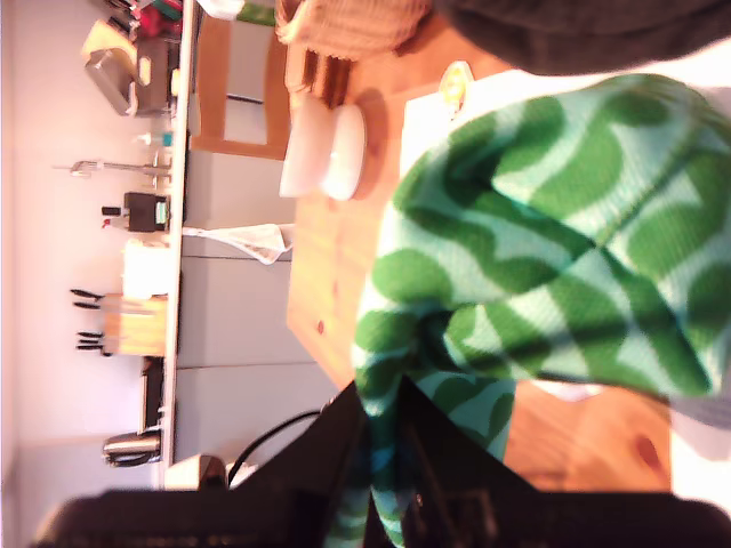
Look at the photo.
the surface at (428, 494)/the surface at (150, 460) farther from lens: surface at (150, 460)
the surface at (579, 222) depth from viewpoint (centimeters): 9.0
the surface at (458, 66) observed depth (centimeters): 44.2
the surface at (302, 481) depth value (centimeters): 8.0
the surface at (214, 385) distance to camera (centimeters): 210.0
